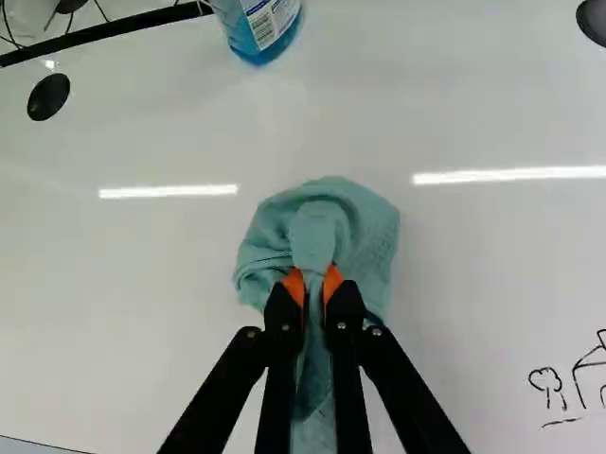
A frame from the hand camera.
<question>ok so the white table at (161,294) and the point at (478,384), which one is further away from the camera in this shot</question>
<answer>white table at (161,294)</answer>
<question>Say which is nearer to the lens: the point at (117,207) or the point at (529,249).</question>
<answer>point at (529,249)</answer>
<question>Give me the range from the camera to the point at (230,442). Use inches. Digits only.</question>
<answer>9.3</answer>
